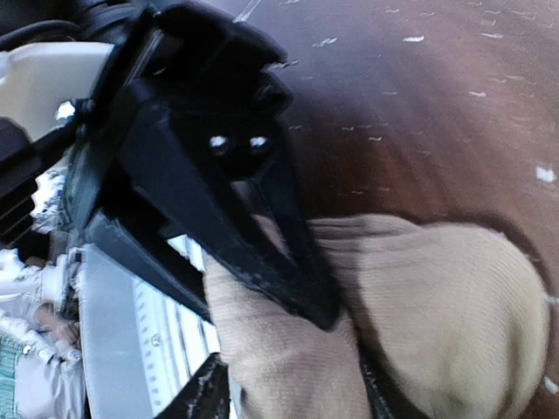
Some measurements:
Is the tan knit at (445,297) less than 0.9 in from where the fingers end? No.
